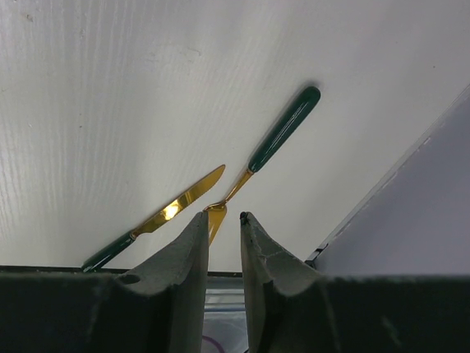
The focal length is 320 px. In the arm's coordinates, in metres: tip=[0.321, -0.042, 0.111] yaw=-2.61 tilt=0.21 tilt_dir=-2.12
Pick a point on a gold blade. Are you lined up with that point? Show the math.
Gold blade: at (167, 213)
Where the gripper would land: (198, 101)
Offset right in the picture ≈ -0.035 m
Offset up in the picture ≈ -0.113 m
Picture right, in the arm's axes = (cos(yaw), sin(yaw)) = (cos(-2.61), sin(-2.61)) = (-0.862, -0.507)
Picture up, in the arm's axes = (-sin(yaw), cos(yaw)) = (0.507, -0.862)
Move = offset right × picture right + offset up × picture up = -0.035 × (-0.862, -0.507) + (-0.113) × (0.507, -0.862) = (-0.027, 0.115) m
Target = tip + move = (0.321, -0.042) + (-0.027, 0.115) = (0.294, 0.073) m
Length of the move = √((-0.027)² + 0.115²) = 0.118 m
Lined up (within 0.02 m)? 0.118 ≥ 0.02, so no
